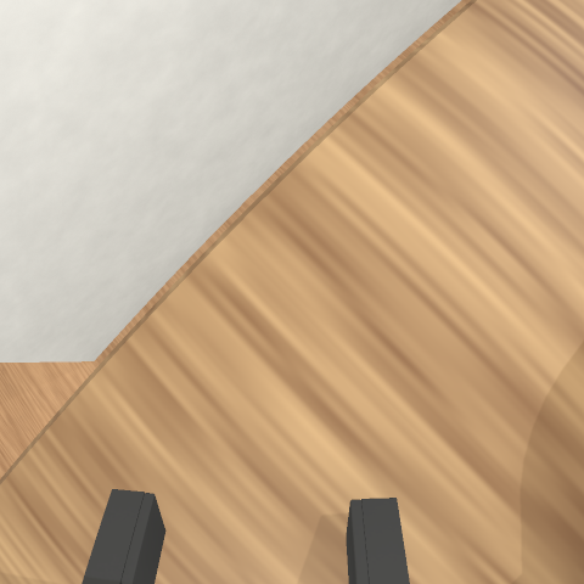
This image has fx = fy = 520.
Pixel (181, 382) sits 4cm from the gripper's fingertips.
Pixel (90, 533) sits 5cm from the gripper's fingertips.
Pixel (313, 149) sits 9cm from the gripper's fingertips.
